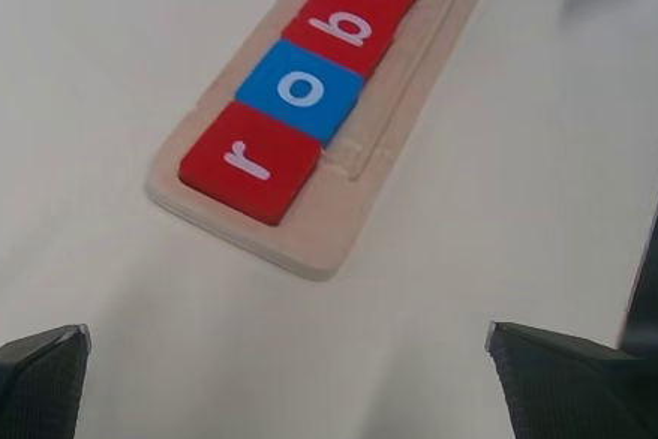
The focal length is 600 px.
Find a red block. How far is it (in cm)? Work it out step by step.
Pixel: (251, 161)
Edges: (202, 137), (300, 186)
Size in the image = sqrt((300 - 202)**2 + (186 - 137)**2) = 110 px
Real size ~ 3.1 cm
Depth = focal length * real size / size in the image = 600 * 3.1 / 110 = 16.9 cm
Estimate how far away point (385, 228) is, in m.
0.168
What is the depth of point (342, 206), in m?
0.166
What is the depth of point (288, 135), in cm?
16.7
